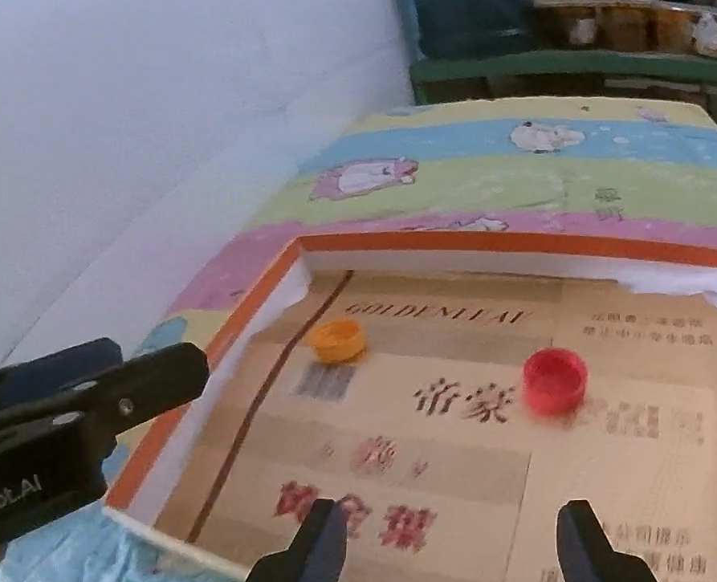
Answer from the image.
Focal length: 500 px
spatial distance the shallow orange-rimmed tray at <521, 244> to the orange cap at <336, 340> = 0.124 meters
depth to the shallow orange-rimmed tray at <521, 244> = 0.289 meters
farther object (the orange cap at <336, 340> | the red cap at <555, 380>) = the orange cap
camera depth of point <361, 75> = 0.778 meters
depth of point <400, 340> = 0.276 meters
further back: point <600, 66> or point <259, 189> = point <600, 66>
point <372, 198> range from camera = 0.461 meters
